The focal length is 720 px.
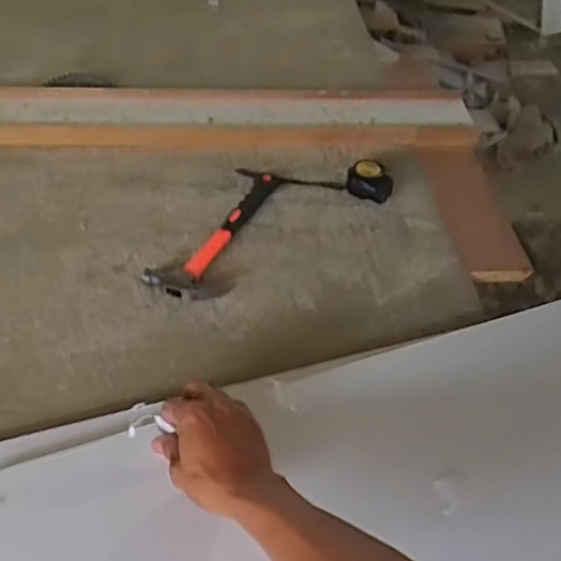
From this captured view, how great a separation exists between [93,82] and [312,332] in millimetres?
611

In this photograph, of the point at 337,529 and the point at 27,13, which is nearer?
the point at 337,529

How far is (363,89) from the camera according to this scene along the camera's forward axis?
1.176 metres

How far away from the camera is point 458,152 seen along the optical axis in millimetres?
1099

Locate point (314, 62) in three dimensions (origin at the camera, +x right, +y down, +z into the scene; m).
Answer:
(0.059, -0.382, 1.288)

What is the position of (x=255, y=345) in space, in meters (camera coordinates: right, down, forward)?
(-0.029, 0.074, 0.815)

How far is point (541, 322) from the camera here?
802 millimetres

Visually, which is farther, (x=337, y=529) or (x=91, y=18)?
(x=91, y=18)

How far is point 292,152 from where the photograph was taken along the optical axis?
3.564ft

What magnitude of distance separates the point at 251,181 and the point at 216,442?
0.510m

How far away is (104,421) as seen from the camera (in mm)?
675

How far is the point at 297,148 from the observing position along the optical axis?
109.2 centimetres

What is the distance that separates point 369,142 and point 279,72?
24.7 cm

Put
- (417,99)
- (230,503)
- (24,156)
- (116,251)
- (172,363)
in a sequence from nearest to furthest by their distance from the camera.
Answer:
(230,503) < (172,363) < (116,251) < (24,156) < (417,99)

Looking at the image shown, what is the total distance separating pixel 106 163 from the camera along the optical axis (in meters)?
1.015

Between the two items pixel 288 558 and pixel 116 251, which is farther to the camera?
pixel 116 251

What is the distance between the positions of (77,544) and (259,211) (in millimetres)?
522

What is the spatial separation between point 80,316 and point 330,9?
0.919 metres

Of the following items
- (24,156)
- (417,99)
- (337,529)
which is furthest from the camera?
(417,99)

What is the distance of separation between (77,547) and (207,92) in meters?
0.753

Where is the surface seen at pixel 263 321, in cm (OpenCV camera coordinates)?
(-1.9, 4.8, 83.7)

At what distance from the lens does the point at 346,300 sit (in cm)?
87.1

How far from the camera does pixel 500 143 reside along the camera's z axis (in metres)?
2.511
